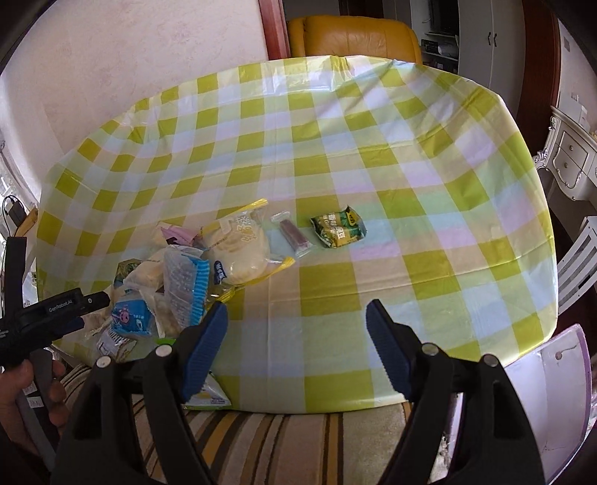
Query: Can the camera see the round table right now? True or false?
Result: True.
Query: Along the viewing direction, how far away is the yellow-edged bun packet (centimeters)? Answer in a sentence.
Result: From the viewpoint of this photo, the yellow-edged bun packet is 21.7 cm away.
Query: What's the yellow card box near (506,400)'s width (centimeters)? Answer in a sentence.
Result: I can't see the yellow card box here.
Query: Where in the image can you see a green packet?
Result: (337,227)
